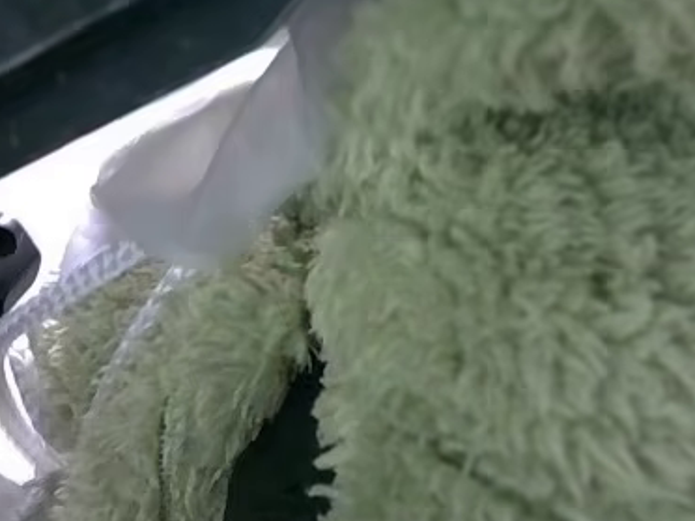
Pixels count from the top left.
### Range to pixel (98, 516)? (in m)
0.089 meters

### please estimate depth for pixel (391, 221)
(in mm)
59 millimeters

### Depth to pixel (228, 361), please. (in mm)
78 millimeters

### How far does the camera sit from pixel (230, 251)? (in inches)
3.2 inches

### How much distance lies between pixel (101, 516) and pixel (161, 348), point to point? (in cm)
2.2 centimeters

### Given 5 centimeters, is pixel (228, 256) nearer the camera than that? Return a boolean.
False

